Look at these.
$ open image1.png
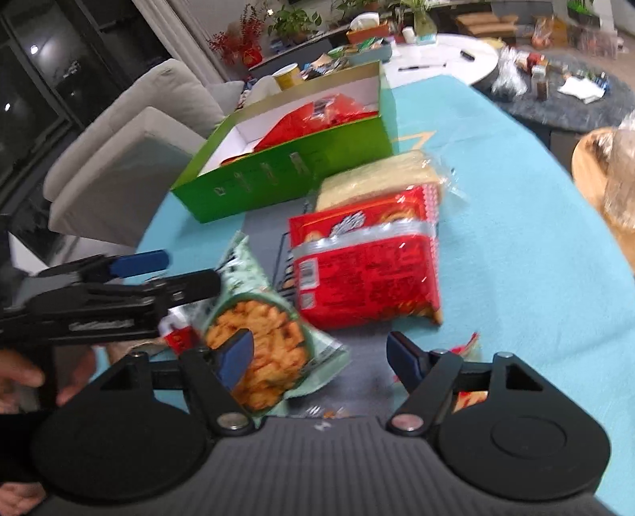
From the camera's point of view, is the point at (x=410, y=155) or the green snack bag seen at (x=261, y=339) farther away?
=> the point at (x=410, y=155)
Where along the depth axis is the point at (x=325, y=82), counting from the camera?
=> 39.9 cm
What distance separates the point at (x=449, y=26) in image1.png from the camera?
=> 157.6 cm
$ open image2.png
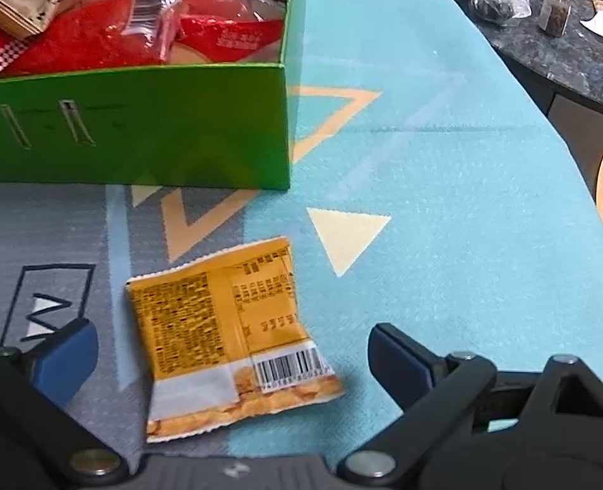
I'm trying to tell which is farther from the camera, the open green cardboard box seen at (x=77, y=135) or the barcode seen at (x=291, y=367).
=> the open green cardboard box
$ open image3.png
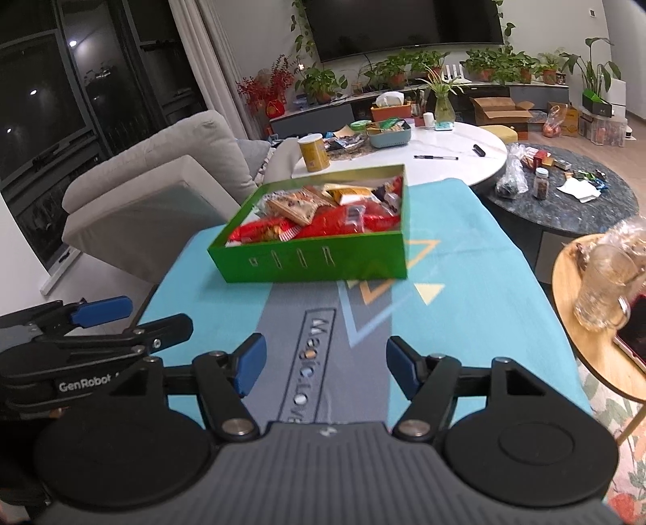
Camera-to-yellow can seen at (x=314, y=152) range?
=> 95.9 cm
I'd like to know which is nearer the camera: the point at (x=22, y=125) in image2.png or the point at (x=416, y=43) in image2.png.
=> the point at (x=22, y=125) in image2.png
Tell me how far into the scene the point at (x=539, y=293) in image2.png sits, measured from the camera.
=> 18.8 cm
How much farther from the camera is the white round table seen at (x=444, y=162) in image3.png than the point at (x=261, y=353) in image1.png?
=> 67.3 cm
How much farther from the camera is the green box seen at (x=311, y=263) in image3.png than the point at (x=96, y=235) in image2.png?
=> 18.0 cm
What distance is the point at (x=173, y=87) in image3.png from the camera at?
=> 177.7 cm
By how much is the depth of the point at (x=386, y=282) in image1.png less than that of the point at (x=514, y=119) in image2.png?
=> 6.8 cm
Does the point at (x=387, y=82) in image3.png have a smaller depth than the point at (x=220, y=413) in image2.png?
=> no
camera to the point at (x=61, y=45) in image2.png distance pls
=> 19.0 cm
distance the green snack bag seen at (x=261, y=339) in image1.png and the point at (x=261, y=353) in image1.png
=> 0.8 cm
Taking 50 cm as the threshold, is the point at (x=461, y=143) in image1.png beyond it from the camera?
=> no
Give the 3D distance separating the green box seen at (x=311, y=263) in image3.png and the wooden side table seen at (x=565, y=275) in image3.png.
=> 43.9 cm
